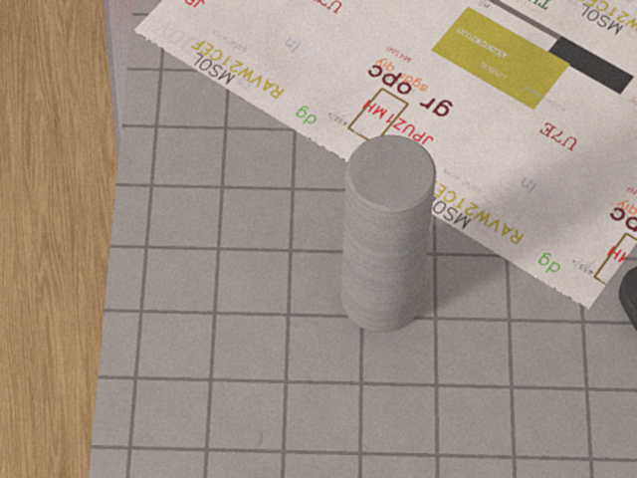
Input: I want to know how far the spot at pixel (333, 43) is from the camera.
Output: 684 millimeters
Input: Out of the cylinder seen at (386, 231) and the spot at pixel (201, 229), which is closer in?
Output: the cylinder seen at (386, 231)
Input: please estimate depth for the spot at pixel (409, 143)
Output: 558 millimeters
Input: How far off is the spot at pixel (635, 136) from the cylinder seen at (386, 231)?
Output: 149 millimeters
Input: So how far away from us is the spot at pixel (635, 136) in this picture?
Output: 664 millimeters
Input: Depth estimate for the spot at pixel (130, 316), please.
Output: 624 millimeters
